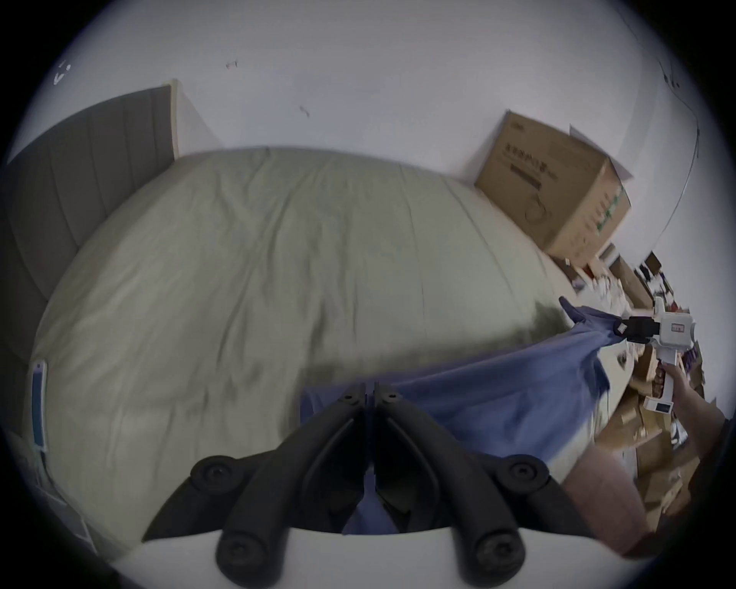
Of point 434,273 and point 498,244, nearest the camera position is point 434,273.
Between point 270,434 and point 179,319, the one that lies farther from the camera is point 179,319.
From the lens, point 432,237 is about 45.4 cm away.
